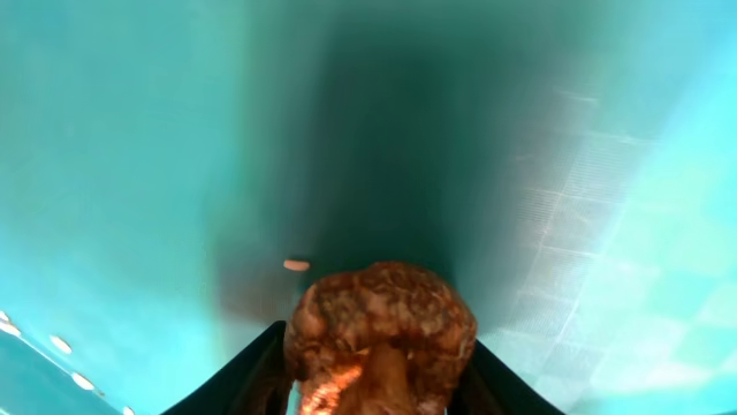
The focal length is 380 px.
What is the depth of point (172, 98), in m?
0.077
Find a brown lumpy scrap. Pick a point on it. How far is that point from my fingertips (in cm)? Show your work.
Where the fingertips would meet: pixel (366, 341), depth ≈ 9.5 cm
Brown lumpy scrap: pixel (387, 303), depth ≈ 7.3 cm
Ahead = object depth − fingertip depth = 7.3 − 9.5 = -2.2 cm
Right of the fingertips ≈ 0.4 cm
Down from the fingertips ≈ -1.5 cm
Straight-line distance = √(ahead² + right² + down²) = √((-2.2)² + 0.4² + (-1.5)²) = 2.7 cm
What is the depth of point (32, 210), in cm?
9.7
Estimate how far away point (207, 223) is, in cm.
9.0
